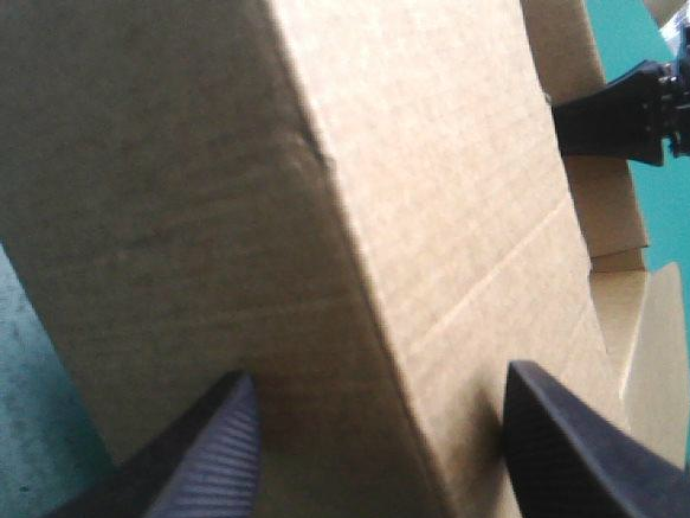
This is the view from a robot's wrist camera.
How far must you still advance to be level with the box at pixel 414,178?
Approximately 1.2 centimetres.
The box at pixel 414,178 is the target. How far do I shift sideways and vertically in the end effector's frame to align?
Right 0.7 centimetres and up 4.5 centimetres.
